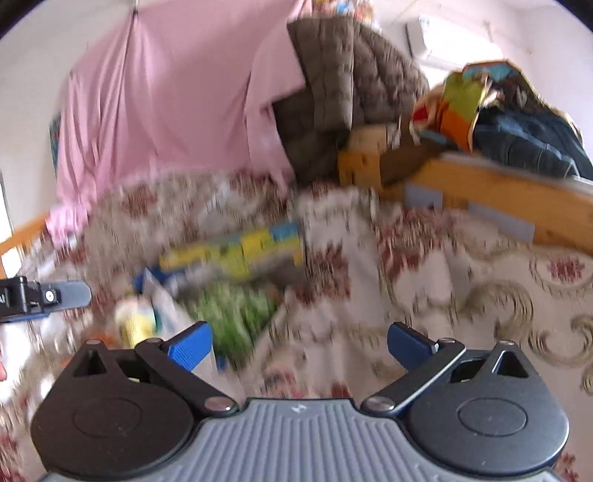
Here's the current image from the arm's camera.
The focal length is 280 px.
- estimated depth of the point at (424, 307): 24 cm
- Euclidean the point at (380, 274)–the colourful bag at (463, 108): 31 cm
